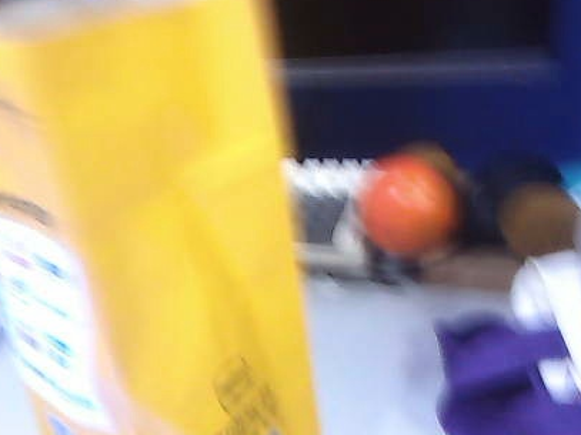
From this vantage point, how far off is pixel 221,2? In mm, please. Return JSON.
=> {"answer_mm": 229}
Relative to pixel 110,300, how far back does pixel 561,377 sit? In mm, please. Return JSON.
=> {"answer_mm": 126}
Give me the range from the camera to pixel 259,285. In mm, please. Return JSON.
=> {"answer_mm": 273}
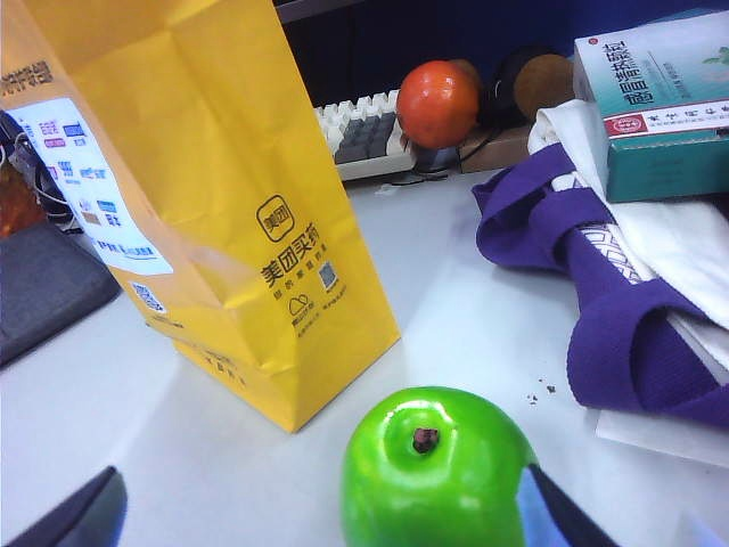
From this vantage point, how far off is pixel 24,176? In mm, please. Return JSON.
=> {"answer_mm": 693}
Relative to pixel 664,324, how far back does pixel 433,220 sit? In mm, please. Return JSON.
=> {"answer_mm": 226}
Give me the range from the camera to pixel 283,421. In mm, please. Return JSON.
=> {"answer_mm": 295}
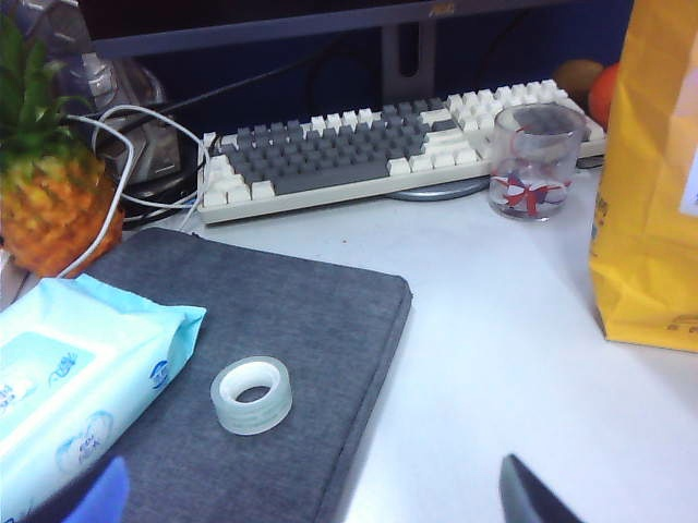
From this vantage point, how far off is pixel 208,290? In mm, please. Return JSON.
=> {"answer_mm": 394}
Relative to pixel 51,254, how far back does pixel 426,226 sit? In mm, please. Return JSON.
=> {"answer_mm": 68}
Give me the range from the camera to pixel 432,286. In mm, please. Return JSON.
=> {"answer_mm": 416}
